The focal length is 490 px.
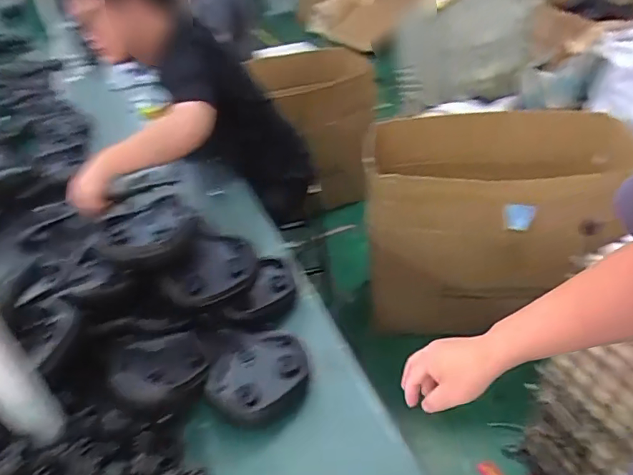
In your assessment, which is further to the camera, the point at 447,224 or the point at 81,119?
the point at 81,119

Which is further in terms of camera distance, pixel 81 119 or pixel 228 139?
pixel 81 119

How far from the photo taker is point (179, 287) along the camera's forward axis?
0.95 metres

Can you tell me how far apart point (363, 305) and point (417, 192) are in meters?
0.83

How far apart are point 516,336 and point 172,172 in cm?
120.4

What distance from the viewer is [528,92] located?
1.99 meters

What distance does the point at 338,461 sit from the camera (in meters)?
0.82

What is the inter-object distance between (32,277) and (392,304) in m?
1.12

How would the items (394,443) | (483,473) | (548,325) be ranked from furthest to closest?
(483,473), (394,443), (548,325)

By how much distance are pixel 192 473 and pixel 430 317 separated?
1198mm

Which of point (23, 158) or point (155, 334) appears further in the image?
point (23, 158)

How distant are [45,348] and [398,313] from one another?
3.932 feet

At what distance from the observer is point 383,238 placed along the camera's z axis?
1.59 meters

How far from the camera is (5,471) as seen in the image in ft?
2.15

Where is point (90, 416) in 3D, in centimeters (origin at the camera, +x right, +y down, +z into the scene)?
(-39.6, 31.4, 85.7)

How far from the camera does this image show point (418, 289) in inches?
67.37

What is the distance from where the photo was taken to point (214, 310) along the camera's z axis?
989 millimetres

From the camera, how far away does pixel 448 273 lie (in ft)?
5.51

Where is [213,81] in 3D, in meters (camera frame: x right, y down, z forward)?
(-0.267, -0.405, 1.263)

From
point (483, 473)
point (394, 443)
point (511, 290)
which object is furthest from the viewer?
point (511, 290)

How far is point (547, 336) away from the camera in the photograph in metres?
0.53

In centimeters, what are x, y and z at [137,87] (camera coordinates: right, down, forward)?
(-83.0, -69.6, 226.7)

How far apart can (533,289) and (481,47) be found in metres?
1.54
